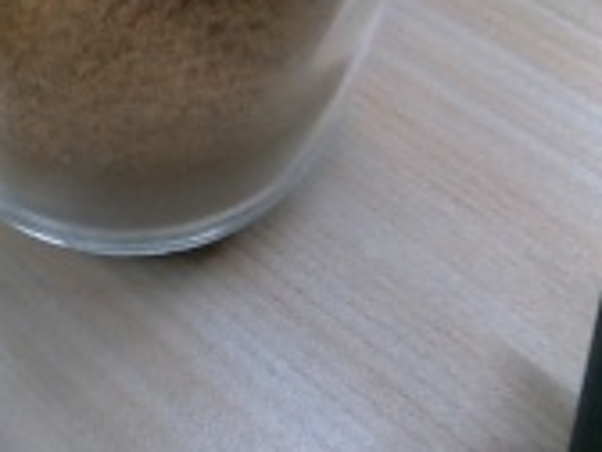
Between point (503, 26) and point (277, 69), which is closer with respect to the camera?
point (277, 69)

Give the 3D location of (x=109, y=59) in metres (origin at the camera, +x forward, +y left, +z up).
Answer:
(0.101, 0.025, 0.022)

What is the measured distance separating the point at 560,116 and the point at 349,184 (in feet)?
0.17

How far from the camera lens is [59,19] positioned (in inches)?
3.75

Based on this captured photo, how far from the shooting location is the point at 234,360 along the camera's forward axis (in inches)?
5.47

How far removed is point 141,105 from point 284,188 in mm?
47

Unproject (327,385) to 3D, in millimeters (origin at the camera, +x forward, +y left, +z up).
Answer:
(140, -4, -28)

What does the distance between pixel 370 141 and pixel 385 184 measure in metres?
0.01

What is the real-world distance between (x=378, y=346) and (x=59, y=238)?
0.200ft

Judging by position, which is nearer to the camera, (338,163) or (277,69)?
(277,69)

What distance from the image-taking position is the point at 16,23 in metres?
0.10

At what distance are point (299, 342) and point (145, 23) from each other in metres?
0.07

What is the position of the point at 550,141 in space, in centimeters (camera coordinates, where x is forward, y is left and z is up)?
(17.9, -5.0, 1.7)

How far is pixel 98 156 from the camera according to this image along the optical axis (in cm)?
11.6

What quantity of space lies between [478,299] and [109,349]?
7.0cm

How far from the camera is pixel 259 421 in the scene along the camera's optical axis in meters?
0.13

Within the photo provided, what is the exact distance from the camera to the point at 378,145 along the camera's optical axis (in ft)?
0.56

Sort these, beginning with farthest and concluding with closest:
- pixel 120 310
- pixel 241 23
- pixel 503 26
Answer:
pixel 503 26 > pixel 120 310 > pixel 241 23

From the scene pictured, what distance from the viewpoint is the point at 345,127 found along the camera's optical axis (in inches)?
6.71

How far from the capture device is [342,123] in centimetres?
17.1

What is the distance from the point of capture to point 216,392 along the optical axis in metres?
0.14

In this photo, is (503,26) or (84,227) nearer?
(84,227)

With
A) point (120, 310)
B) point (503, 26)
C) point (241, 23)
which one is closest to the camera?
point (241, 23)
